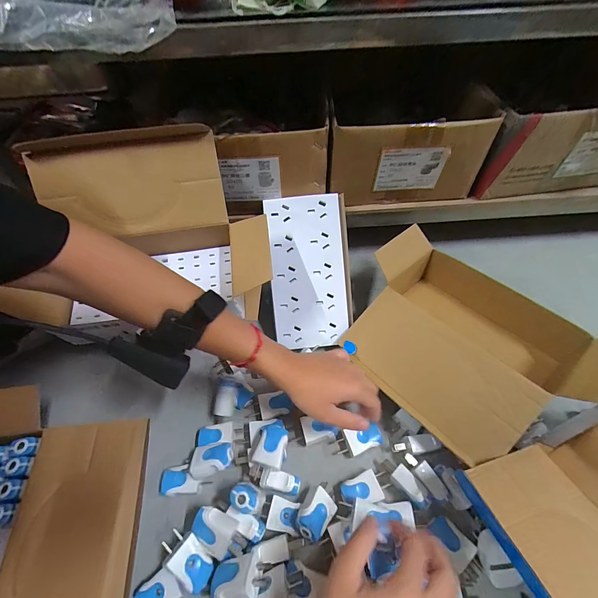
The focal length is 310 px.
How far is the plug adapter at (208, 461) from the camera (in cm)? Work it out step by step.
Opposite edges: (190, 461), (232, 461)
True size ~ 4.9 cm
Apparent size = 232 - 190 = 42 px
Depth = focal length * true size / apparent size = 310 * 4.9 / 42 = 36.2 cm
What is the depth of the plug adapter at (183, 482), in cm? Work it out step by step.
Opposite edges: (159, 482), (202, 482)
True size ~ 5.0 cm
Apparent size = 202 - 159 = 43 px
Depth = focal length * true size / apparent size = 310 * 5.0 / 43 = 36.0 cm
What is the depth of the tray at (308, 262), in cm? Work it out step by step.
Opposite edges: (303, 196), (315, 349)
True size ~ 22.1 cm
Apparent size = sqrt((315 - 303)**2 + (349 - 196)**2) = 153 px
Depth = focal length * true size / apparent size = 310 * 22.1 / 153 = 44.8 cm
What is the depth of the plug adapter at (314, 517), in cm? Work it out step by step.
Opposite edges: (326, 491), (302, 536)
True size ~ 5.4 cm
Apparent size = sqrt((326 - 302)**2 + (536 - 491)**2) = 51 px
Depth = focal length * true size / apparent size = 310 * 5.4 / 51 = 32.8 cm
